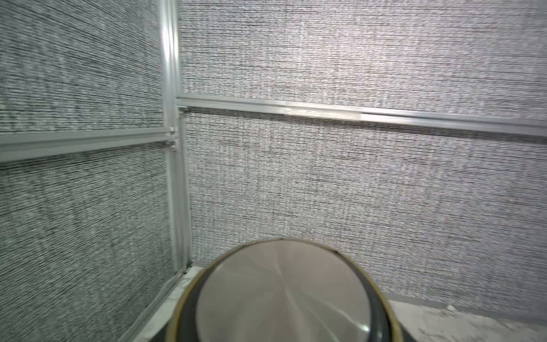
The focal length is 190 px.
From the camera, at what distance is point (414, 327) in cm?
46.6

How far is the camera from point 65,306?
339mm

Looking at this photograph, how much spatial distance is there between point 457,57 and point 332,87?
0.905ft

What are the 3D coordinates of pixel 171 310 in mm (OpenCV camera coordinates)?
(-262, 309, 460)

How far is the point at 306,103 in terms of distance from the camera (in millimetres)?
455

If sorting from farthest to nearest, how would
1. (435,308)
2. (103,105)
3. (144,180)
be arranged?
(435,308)
(144,180)
(103,105)

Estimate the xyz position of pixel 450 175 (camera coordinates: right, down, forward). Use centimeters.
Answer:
(43.8, 0.2, 48.8)

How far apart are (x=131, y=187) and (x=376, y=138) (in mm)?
608

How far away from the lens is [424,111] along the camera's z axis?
46.1 centimetres

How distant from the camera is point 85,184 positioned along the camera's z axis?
351mm

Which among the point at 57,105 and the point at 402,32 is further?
the point at 402,32

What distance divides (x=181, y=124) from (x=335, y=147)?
1.402ft

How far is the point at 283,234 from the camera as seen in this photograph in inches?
22.99

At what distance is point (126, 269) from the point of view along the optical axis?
0.453 meters

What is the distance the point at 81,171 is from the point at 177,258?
379 mm

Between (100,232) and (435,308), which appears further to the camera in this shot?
(435,308)

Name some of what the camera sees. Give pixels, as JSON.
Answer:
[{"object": "steel lid", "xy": [284, 292]}]

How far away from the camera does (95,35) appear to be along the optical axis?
0.334 m
